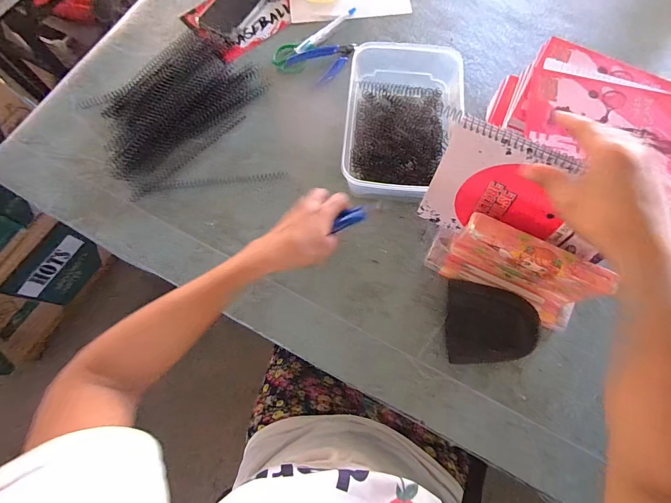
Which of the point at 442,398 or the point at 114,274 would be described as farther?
the point at 114,274

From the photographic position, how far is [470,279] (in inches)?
17.40

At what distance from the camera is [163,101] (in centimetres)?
54.4

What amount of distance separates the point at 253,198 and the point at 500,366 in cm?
40.1

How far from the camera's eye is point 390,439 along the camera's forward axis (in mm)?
489

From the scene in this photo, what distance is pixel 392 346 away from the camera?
0.43 m

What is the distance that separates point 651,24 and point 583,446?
70.5 centimetres

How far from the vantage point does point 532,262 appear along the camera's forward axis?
1.161 ft

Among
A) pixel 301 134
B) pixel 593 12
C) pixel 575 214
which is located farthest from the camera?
pixel 593 12

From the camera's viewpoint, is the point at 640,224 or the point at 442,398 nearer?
the point at 640,224

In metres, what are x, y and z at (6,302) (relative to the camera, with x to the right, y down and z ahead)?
(-1.003, 0.156, 1.053)

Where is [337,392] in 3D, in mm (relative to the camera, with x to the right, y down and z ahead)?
(3, 232, 563)

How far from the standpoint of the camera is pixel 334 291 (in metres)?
0.45

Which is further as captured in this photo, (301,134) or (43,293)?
(43,293)

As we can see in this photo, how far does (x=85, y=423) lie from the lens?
0.942ft

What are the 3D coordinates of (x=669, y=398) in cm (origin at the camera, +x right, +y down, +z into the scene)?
(23.9, 10.5, 24.2)

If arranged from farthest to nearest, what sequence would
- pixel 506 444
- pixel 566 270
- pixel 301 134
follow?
pixel 301 134 > pixel 506 444 > pixel 566 270

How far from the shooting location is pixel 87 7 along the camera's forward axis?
138.3 centimetres

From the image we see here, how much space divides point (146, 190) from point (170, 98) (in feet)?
0.51

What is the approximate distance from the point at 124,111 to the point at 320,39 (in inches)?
13.43

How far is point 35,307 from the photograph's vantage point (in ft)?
3.77

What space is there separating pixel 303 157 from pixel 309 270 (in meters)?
0.18

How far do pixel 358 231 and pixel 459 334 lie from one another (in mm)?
187
